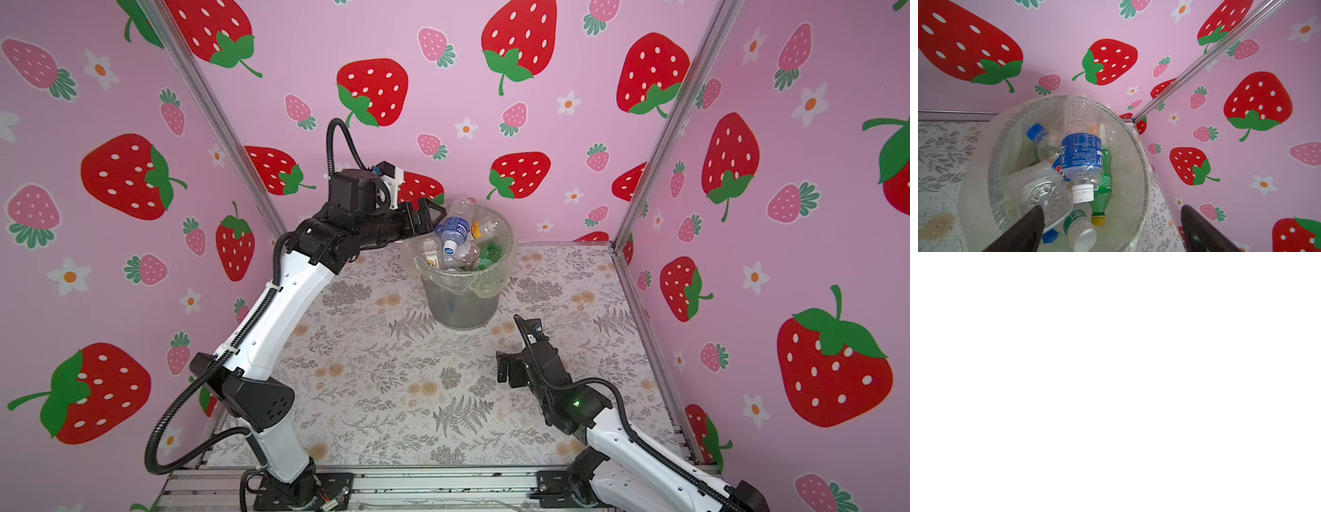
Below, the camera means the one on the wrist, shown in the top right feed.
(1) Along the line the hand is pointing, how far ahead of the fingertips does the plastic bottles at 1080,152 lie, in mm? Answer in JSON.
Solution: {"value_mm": 116}
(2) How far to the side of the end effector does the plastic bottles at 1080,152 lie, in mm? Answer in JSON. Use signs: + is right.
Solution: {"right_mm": -47}
